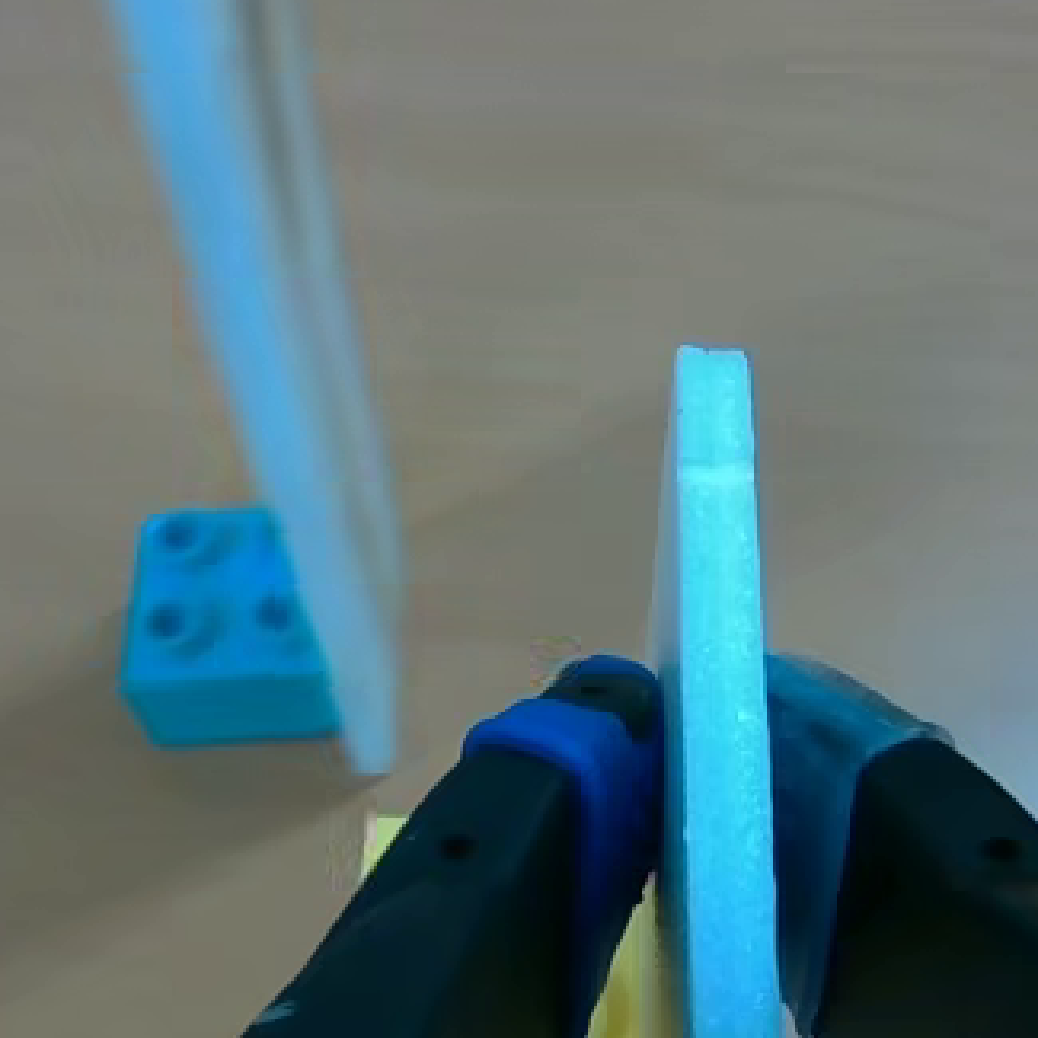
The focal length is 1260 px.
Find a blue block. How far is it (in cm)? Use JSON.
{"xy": [225, 627], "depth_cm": 18.0}
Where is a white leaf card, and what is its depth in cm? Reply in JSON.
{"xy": [717, 573], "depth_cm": 10.0}
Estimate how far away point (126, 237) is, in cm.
24.9
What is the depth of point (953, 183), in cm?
26.4
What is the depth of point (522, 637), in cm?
20.4
